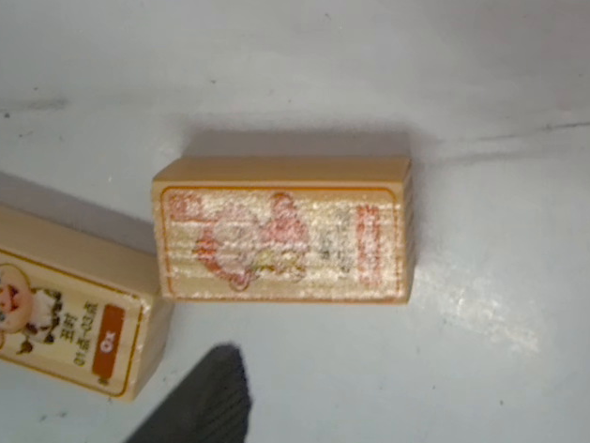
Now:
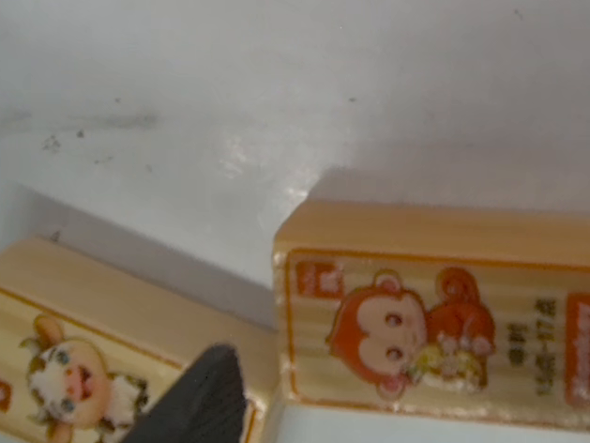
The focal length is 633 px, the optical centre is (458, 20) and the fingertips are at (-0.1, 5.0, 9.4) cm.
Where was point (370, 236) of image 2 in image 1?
[223, 175]
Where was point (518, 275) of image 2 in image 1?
[323, 195]
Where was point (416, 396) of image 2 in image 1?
[256, 287]
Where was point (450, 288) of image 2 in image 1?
[277, 208]
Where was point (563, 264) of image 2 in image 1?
[353, 185]
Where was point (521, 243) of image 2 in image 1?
[326, 173]
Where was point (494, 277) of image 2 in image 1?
[307, 197]
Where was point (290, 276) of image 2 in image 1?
[165, 207]
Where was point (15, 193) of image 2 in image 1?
out of view
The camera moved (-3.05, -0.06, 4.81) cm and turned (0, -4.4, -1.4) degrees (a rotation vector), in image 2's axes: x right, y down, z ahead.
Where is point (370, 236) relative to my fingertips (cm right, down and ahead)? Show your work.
Match in image 1: (223, 175)
Lens distortion: small
Without the rotation = (223, 175) rotated by (0, 4.4, 1.4) degrees = (273, 166)
Disparity in x = 273 - 370 = -97 px
Pixels from centre = 273 - 458 = -185 px
Depth = (focal length * move right - pixels from centre * move ahead) / disparity = (633 * (-3.05) - (-185) * 4.81) / (-97) = (-1930.65 - (-889.85)) / (-97) = -1040.8 / (-97) = 10.7 cm
Right of the camera: about -1.5 cm
Down from the camera: about 3.4 cm
From the fingertips = (right, down, depth) - fingertips = (-1.5, 3.4, 10.7) - (-0.1, 5.0, 9.4) = (-1.4, -1.6, 1.3) cm
Between the fingers? no
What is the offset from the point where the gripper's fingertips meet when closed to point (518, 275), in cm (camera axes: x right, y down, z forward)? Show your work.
Match in image 1: (323, 195)
Lens distortion: small
Without the rotation = (323, 195) rotated by (0, 4.4, 1.4) degrees = (369, 190)
Disparity in x = 369 - 518 = -149 px
Pixels from centre = 369 - 458 = -89 px
Depth = (focal length * move right - pixels from centre * move ahead) / disparity = (633 * (-3.05) - (-89) * 4.81) / (-149) = (-1930.65 - (-428.09)) / (-149) = -1502.56 / (-149) = 10.1 cm
Right of the camera: about 1.0 cm
Down from the camera: about 3.8 cm
From the fingertips = (right, down, depth) - fingertips = (1.0, 3.8, 10.1) - (-0.1, 5.0, 9.4) = (1.1, -1.2, 0.7) cm
Between the fingers? maybe
